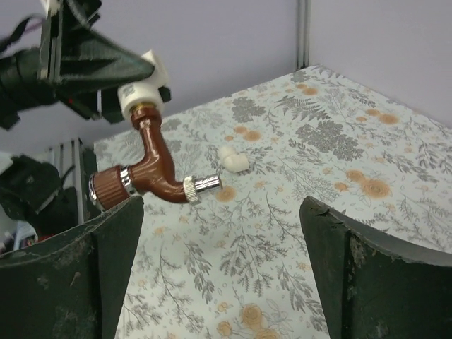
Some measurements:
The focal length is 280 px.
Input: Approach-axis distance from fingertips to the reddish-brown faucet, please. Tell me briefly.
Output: Around 50 millimetres forward.
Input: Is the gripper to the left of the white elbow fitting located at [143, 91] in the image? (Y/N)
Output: N
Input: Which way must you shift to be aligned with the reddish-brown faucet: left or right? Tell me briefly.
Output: Should be left.
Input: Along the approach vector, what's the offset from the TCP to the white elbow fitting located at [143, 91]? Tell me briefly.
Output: Roughly 129 millimetres ahead of the tips.
